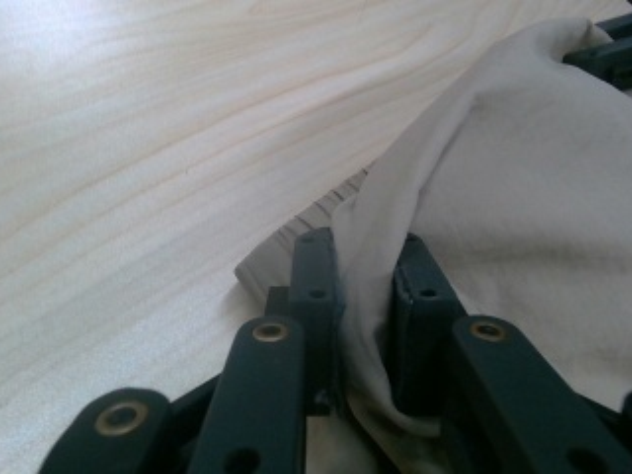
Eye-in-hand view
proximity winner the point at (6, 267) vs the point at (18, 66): The point at (6, 267).
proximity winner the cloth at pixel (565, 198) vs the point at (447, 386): The point at (447, 386).
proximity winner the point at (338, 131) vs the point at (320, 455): The point at (320, 455).
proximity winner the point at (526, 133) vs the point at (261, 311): The point at (261, 311).
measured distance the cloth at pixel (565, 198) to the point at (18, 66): 20.3 centimeters.
